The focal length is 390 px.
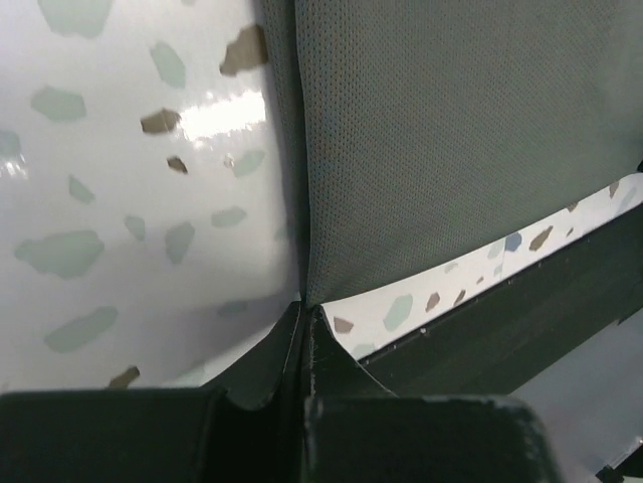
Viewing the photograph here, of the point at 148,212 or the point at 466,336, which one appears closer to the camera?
the point at 148,212

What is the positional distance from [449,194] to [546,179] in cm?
6.5

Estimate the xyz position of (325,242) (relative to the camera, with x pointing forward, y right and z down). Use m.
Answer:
(0.141, -0.001, -0.001)

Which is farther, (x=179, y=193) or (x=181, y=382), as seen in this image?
(x=181, y=382)

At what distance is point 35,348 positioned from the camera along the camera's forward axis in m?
0.11

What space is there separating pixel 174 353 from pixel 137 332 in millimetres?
17

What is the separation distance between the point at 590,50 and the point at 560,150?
0.140ft

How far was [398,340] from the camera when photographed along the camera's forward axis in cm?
20.1

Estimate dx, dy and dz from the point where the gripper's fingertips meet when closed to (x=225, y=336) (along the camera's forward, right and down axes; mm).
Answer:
(-2, -30, 10)

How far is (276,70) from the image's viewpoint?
0.11m

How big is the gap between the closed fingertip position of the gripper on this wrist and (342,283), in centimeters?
1.8

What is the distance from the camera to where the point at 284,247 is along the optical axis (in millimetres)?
142

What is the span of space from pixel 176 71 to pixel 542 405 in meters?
0.38

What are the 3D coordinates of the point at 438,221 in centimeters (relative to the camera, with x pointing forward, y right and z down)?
(16.5, 4.7, -1.0)

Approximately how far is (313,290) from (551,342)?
0.752ft

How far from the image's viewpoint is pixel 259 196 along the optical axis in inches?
5.06

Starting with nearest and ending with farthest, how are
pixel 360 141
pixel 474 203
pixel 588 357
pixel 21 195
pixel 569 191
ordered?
1. pixel 21 195
2. pixel 360 141
3. pixel 474 203
4. pixel 569 191
5. pixel 588 357

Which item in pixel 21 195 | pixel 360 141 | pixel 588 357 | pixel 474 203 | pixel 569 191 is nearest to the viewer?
pixel 21 195

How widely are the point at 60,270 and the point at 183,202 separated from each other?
38 millimetres

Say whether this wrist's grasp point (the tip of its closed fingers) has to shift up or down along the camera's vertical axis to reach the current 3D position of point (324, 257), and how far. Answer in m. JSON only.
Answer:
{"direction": "up", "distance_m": 0.020}

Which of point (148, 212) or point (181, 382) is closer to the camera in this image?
point (148, 212)

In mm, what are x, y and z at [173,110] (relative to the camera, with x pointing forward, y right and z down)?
(105, -42, -36)

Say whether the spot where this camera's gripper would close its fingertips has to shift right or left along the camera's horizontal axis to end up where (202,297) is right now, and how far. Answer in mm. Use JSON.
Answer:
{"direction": "left", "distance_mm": 35}

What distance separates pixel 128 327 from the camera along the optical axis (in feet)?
0.41

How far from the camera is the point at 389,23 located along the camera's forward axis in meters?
0.12

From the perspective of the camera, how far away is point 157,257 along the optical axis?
0.12 metres

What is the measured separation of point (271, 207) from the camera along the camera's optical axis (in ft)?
0.43
